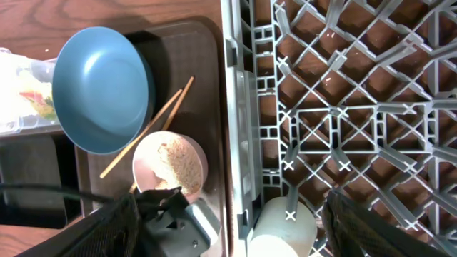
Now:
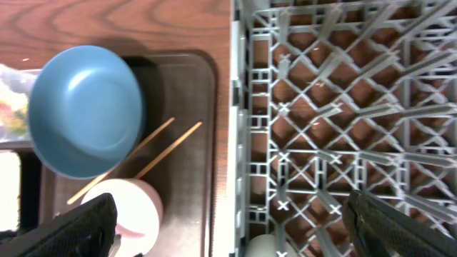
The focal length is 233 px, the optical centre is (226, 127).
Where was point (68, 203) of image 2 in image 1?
[100, 177]
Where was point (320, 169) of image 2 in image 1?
[335, 127]
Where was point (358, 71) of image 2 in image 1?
[374, 12]
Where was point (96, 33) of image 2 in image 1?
[101, 15]
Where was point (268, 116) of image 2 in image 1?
[274, 76]
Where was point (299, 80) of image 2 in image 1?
[306, 32]
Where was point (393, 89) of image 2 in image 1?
[417, 27]
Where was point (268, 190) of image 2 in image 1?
[280, 153]
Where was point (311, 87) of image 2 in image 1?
[320, 39]
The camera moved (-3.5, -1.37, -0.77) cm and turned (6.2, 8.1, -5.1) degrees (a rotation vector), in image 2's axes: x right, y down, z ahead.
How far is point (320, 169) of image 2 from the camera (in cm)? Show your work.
In image 1: (335, 127)
Lens distortion: small
With the camera's turn undone = (335, 127) rotated by (-6.2, -8.1, 5.1) degrees = (296, 160)
Shift in x = 296 − 320 = -24 px
Pixels from centre = 296 − 226 = 70 px
Depth = (focal length × move right − pixels from centre × move ahead) ÷ shift = (233 × (-3.5) − 70 × (-0.77)) ÷ (-24) = (-815.5 − (-53.9)) ÷ (-24) = -761.6 ÷ (-24) = 31.7 cm
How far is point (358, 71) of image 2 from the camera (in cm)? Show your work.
In image 1: (374, 12)
Lens distortion: small
With the camera's turn undone = (374, 12) rotated by (-6.2, -8.1, 5.1) degrees = (334, 59)
Shift in x = 334 − 358 = -24 px
Pixels from centre = 334 − 226 = 108 px
Depth = (focal length × move right − pixels from centre × move ahead) ÷ shift = (233 × (-3.5) − 108 × (-0.77)) ÷ (-24) = (-815.5 − (-83.16)) ÷ (-24) = -732.34 ÷ (-24) = 30.5 cm
